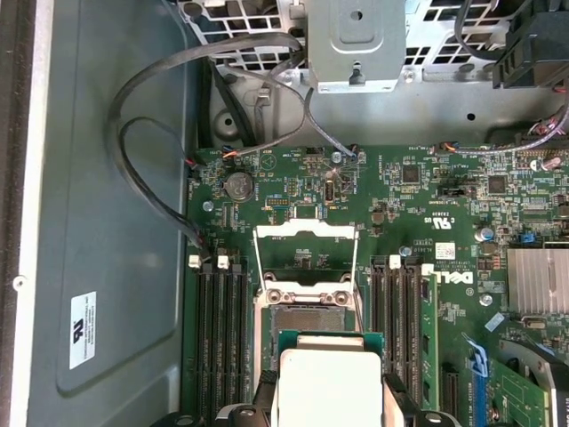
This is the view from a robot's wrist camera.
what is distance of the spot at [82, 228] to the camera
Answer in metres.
0.152 meters.

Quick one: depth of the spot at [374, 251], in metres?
0.248 meters.

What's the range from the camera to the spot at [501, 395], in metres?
0.206 meters.

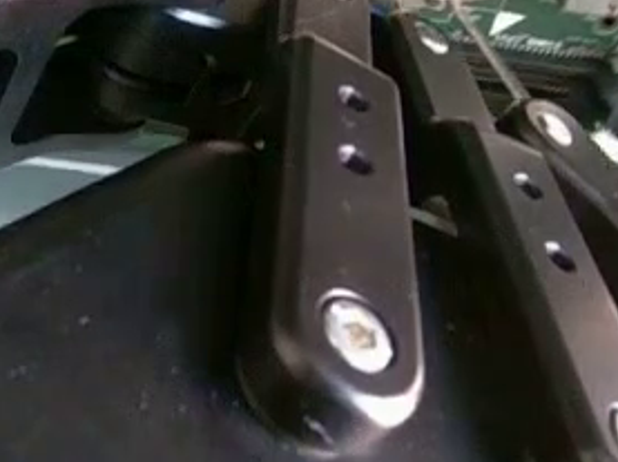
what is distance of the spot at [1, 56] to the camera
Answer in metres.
0.088 meters.

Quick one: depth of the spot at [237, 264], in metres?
0.071 meters.

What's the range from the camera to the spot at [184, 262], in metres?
0.068 meters.

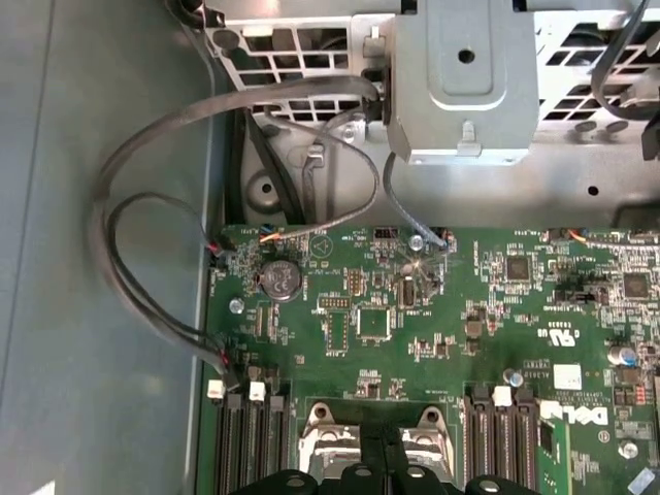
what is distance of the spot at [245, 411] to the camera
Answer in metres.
0.205 meters.

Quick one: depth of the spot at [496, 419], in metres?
0.196 meters.

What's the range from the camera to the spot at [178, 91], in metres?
0.188 meters.

